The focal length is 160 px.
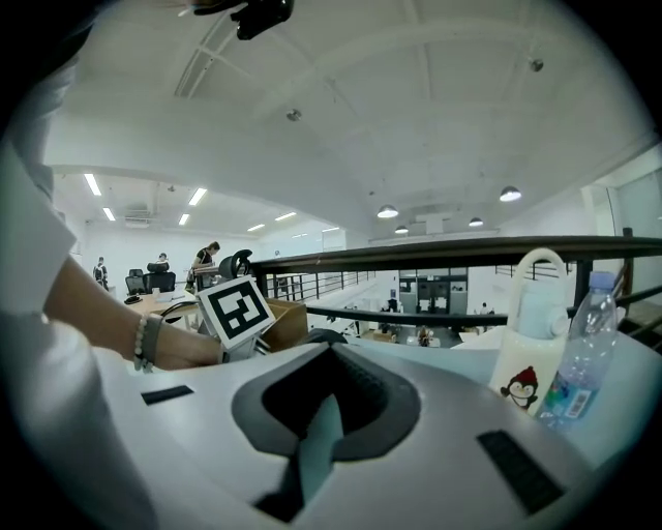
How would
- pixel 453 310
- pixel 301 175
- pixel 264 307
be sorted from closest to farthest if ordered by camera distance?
pixel 264 307, pixel 301 175, pixel 453 310

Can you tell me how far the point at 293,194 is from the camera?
3025 mm

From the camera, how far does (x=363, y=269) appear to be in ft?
1.687

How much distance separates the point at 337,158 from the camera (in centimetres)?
313.4

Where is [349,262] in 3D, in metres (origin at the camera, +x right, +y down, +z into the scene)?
(0.058, -0.012, 0.528)

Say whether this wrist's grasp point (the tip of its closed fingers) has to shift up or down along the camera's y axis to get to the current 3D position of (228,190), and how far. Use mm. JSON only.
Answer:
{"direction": "up", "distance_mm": 1225}

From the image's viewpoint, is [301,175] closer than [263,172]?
No

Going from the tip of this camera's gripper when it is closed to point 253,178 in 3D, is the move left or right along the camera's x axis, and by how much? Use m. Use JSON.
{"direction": "left", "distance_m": 1.333}

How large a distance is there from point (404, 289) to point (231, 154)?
7821 millimetres

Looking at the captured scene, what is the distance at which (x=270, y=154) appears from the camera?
2.405 m

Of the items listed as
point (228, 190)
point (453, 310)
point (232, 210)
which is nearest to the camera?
point (228, 190)

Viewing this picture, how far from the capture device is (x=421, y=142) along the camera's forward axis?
253.1 cm

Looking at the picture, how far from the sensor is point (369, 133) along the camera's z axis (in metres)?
2.441

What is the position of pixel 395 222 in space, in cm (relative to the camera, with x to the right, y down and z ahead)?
(261.5, -180.9, 603.1)

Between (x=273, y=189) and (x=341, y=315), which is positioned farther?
(x=273, y=189)

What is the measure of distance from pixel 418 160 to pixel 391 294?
5.922 meters

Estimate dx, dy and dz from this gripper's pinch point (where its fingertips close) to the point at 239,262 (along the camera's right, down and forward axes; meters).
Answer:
(-0.445, -0.070, 0.589)

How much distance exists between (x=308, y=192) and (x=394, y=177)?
7.866 ft

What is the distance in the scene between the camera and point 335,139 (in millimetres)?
2602

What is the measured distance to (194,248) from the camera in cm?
487.3

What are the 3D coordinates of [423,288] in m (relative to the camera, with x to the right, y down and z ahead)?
(4.264, 1.042, 6.632)

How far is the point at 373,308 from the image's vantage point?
775.6 cm

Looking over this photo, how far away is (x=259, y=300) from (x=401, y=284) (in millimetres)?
7800

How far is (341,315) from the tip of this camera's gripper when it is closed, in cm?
48.0

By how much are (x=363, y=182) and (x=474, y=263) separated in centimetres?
435.5

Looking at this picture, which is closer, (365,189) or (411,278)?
(365,189)

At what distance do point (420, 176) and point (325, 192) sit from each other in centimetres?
268.0
